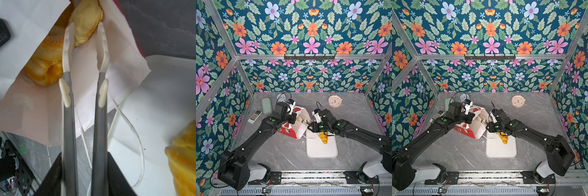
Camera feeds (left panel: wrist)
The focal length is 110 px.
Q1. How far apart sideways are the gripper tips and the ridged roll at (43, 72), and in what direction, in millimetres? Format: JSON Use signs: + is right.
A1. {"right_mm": -80}

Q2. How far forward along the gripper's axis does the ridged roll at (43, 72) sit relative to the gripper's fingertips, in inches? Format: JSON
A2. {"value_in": 6.3}

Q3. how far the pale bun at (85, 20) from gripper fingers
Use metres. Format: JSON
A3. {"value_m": 0.167}

